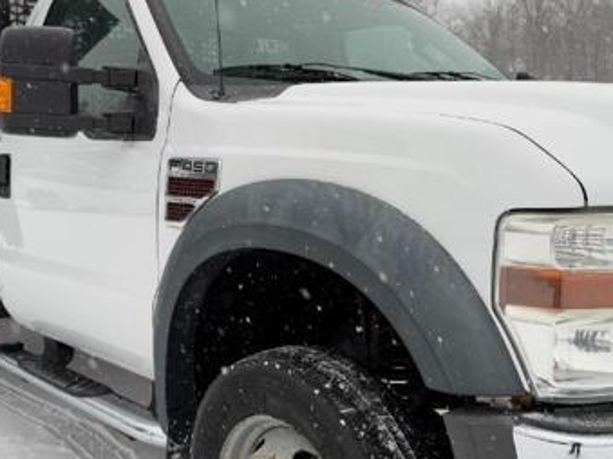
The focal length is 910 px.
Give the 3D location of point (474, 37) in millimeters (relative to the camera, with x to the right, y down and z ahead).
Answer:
(9873, -11315, 53910)

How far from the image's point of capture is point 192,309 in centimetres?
266

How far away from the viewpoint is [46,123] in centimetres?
288

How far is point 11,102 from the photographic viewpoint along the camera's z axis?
286cm

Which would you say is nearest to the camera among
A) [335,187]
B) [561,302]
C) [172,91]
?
[561,302]

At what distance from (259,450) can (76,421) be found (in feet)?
7.36

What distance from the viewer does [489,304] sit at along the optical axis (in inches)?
72.4

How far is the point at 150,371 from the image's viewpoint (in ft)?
10.0

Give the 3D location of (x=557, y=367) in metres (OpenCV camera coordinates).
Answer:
(0.49, 0.27, 1.78)

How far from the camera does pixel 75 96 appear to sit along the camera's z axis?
9.40ft

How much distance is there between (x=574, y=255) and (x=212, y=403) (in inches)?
41.7

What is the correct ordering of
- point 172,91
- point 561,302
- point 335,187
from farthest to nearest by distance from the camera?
point 172,91 > point 335,187 > point 561,302

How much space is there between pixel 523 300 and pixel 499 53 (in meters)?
57.1

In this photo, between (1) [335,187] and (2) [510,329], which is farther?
(1) [335,187]

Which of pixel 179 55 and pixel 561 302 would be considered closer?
pixel 561 302

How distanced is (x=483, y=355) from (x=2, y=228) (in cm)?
267

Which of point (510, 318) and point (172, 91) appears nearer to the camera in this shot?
point (510, 318)

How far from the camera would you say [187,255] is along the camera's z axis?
2.55m

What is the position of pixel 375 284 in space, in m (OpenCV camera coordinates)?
(0.15, 0.12, 1.99)

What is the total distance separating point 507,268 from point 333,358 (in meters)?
0.56

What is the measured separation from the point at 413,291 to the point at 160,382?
44.1 inches

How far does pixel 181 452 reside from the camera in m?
2.78

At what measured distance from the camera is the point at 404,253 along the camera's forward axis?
6.37 ft
